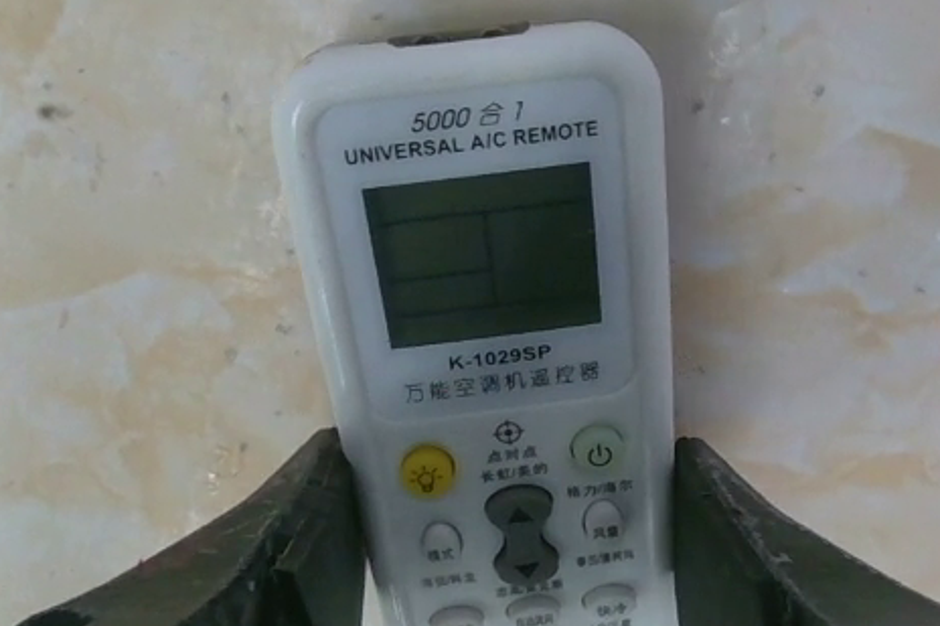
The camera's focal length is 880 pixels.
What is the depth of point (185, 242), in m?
0.137
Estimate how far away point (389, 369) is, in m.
0.121
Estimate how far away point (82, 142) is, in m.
0.129
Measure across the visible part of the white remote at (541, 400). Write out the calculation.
Real span ~ 4.8 cm
Endpoints: (337, 424), (669, 386)
Span in pixels = sqrt((669 - 337)**2 + (424 - 386)**2) = 334 px
